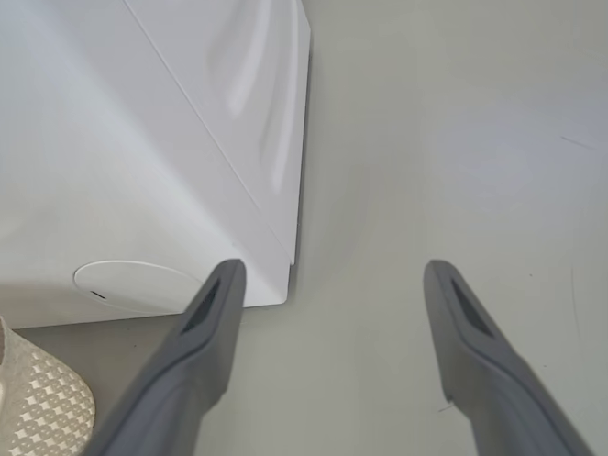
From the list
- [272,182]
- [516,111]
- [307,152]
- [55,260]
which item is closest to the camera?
[55,260]

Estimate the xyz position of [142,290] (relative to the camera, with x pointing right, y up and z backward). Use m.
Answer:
(-0.135, -0.053, -0.387)

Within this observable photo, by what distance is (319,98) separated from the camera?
1.806 feet

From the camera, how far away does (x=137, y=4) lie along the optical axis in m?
0.220

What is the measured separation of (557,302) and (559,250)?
4.6 cm

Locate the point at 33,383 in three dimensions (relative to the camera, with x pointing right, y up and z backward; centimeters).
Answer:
(-20.3, -11.7, -34.7)

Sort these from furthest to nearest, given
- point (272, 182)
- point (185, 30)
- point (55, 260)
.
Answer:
point (272, 182) > point (55, 260) > point (185, 30)

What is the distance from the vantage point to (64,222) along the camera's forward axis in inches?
11.56

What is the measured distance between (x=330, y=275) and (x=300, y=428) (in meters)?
0.131

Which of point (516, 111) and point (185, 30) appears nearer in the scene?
point (185, 30)

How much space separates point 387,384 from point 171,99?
0.855 ft

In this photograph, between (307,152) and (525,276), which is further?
(307,152)

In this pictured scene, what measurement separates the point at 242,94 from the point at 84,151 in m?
0.144

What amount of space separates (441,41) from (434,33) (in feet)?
0.064

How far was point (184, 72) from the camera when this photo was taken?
0.855 ft

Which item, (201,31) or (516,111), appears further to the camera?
(516,111)

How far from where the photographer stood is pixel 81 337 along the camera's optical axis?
1.574 ft

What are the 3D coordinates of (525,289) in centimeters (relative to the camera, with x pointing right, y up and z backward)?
(17.8, -4.9, -35.2)

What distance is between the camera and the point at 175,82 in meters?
0.252

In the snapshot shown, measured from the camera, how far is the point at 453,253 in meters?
0.390

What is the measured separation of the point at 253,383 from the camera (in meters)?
0.394

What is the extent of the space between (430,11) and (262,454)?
0.546m

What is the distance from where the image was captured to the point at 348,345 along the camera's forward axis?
1.252 feet
